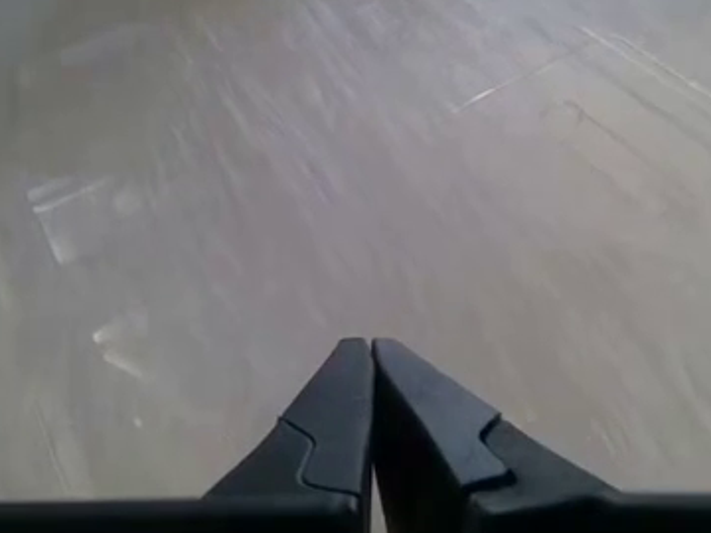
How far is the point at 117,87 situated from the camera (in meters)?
0.237

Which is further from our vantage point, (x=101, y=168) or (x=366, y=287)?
(x=101, y=168)

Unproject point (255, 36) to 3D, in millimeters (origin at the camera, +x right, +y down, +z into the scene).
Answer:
(-40, -92, 252)

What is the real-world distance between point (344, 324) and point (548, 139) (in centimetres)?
9.7

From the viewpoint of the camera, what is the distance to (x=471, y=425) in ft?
0.243

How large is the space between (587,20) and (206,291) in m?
0.182

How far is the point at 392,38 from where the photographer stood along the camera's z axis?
0.814 ft

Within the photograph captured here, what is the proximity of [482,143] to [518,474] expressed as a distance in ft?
0.542

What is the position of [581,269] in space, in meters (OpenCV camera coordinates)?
(0.064, 0.001, 0.186)

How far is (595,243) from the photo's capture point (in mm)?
191

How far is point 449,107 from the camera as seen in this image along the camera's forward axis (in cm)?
22.5

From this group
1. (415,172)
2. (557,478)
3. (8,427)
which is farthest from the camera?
(415,172)

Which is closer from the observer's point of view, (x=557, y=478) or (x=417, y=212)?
(x=557, y=478)

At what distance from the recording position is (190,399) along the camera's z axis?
0.541ft

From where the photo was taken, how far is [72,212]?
0.662ft

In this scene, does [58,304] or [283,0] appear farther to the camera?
[283,0]

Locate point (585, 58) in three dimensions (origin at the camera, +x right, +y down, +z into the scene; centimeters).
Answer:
(8.4, -7.7, 23.9)

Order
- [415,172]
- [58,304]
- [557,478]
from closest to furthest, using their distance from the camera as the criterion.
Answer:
[557,478]
[58,304]
[415,172]

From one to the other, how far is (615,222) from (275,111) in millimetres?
118

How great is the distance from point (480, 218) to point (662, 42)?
0.113 m

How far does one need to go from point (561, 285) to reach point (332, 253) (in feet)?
0.215

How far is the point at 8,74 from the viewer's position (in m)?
0.243

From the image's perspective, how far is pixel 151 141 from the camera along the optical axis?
0.719 ft
